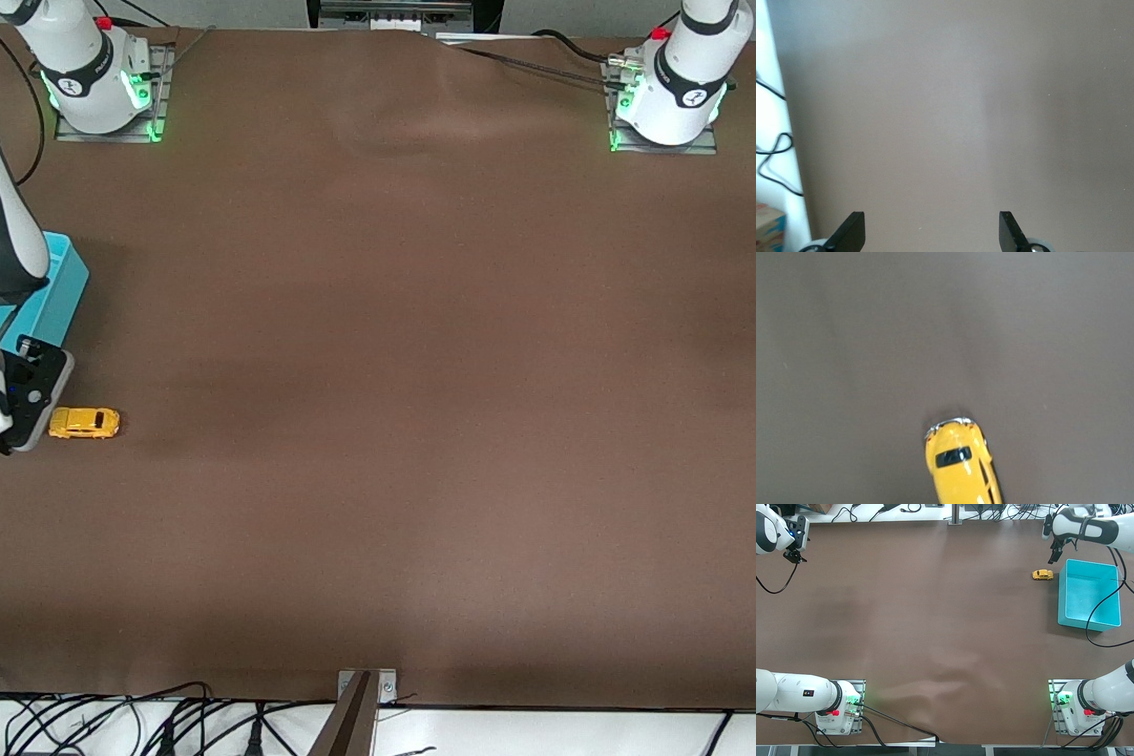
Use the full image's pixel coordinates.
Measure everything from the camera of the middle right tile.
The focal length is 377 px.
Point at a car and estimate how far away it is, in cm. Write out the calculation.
Position in the image: (968, 490)
Edges: (939, 498), (998, 479)
Size in pixels = sqrt((998 - 939)^2 + (498 - 479)^2) = 62 px
Actual size: about 4.6 cm
Depth = focal length * actual size / size in pixels = 377 * 4.6 / 62 = 28.0 cm
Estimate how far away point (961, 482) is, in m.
0.26
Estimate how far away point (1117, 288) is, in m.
0.27
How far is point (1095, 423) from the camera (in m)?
0.28
